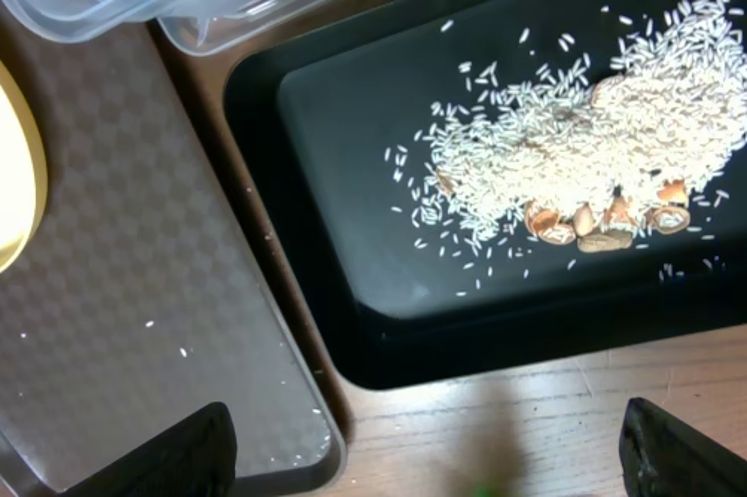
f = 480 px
**Question:** How far ahead of your fingertips is the black tray at (331,94), counting only the way the gripper faces (cm)?
**Answer:** 19.5

**Question:** In which direction and by how much should the end effector translate sideways to align with the black tray at (331,94) (cm)? Use signs: + is right.
**Answer:** -4.7

